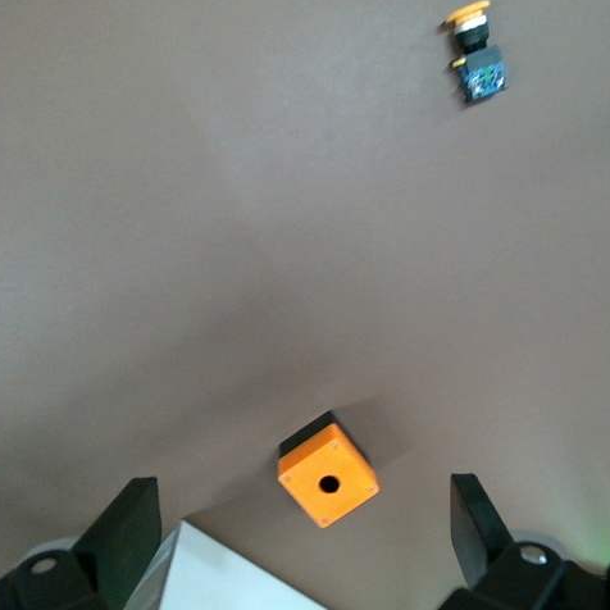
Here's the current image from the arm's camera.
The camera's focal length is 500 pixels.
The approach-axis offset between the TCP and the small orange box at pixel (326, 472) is 31.0 cm.
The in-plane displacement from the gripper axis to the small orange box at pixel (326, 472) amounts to 0.3 cm right and 14.2 cm down.
